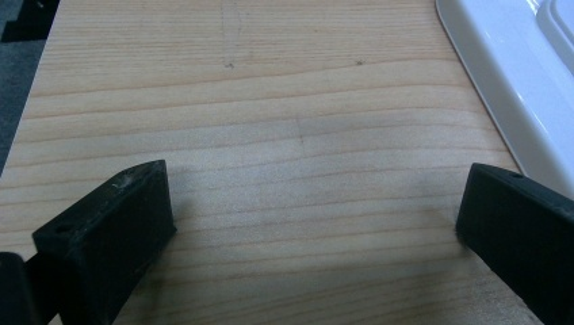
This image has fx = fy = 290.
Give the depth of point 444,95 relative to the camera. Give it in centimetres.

About 11.8 cm from the camera.

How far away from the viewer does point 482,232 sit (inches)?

2.9 in or so.

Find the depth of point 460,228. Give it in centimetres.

The camera is 9.3 cm from point 460,228.

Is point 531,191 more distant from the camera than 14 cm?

No

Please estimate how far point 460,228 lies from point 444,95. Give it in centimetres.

roughly 5.5 cm

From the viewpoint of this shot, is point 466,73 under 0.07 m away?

No

